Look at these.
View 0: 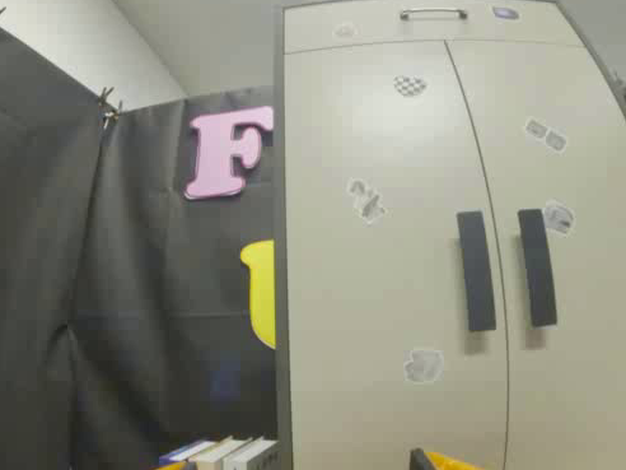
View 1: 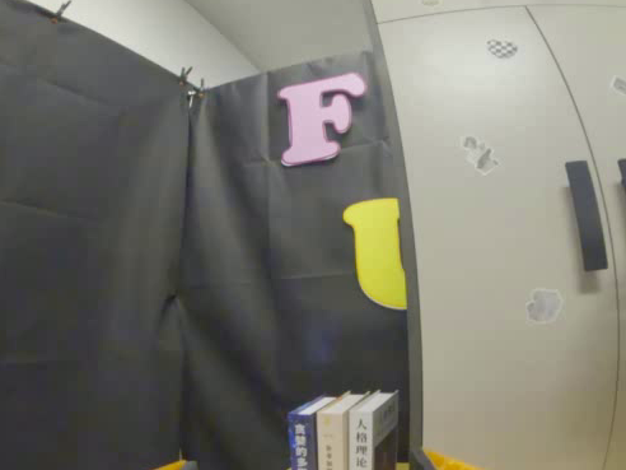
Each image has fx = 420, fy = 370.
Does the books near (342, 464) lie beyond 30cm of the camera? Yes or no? Yes
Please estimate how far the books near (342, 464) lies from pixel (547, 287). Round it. 43cm
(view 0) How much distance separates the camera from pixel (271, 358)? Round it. 102cm
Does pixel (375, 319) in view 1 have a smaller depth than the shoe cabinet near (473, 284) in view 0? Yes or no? No
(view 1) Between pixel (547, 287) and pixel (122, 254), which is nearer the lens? Pixel (547, 287)
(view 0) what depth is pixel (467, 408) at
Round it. 41cm
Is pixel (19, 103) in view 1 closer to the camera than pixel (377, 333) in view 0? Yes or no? No
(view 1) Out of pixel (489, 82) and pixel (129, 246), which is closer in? Pixel (489, 82)
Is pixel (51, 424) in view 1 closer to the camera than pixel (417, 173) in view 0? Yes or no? No
